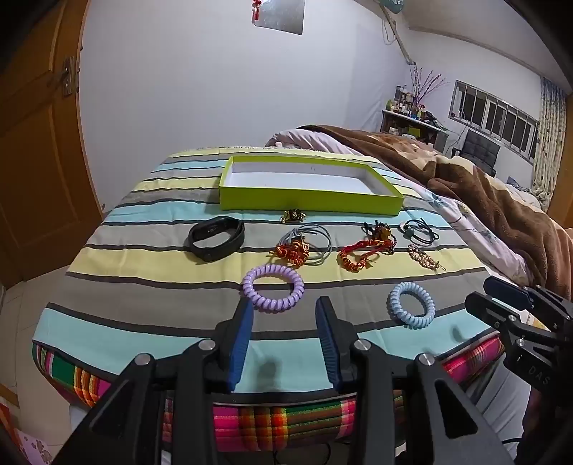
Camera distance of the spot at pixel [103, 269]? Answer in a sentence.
Its depth is about 18.3 centimetres.

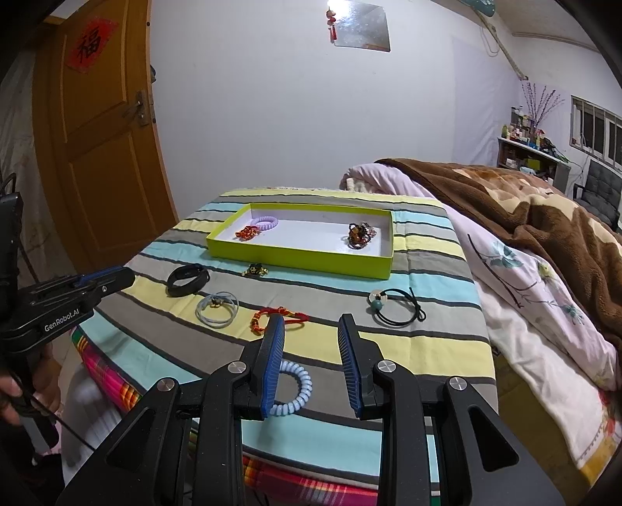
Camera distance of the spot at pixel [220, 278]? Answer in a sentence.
Its depth is about 32.1 centimetres.

